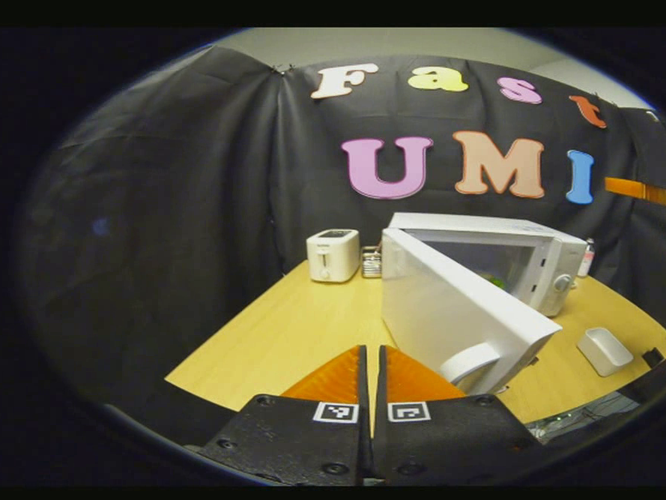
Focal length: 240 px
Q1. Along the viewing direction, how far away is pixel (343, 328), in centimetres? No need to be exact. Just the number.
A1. 49

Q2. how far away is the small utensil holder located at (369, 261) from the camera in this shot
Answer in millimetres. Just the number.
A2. 770

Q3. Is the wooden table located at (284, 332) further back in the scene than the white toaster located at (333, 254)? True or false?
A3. false

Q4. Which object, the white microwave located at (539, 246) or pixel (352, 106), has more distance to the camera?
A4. pixel (352, 106)

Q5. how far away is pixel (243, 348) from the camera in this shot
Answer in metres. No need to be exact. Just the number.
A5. 0.43

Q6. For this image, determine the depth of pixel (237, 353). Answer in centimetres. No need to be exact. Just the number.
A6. 42

